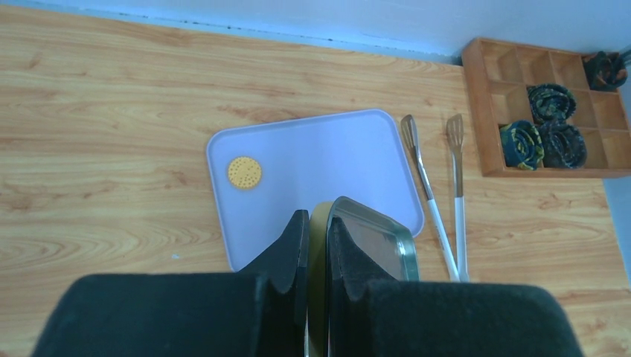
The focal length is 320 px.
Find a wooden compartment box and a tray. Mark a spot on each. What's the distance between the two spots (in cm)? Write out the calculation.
Wooden compartment box: pixel (507, 66), depth ≈ 63.6 cm
Tray: pixel (330, 156), depth ≈ 50.7 cm
Gap in the image plane ≈ 40.6 cm
Depth gap = 63.6 - 50.7 = 12.9 cm
Distance = √(gap in the image plane² + depth gap²) = √(40.6² + 12.9²) = 42.6 cm
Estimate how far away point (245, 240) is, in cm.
44.4
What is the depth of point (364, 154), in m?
0.524
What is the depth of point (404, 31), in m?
0.577
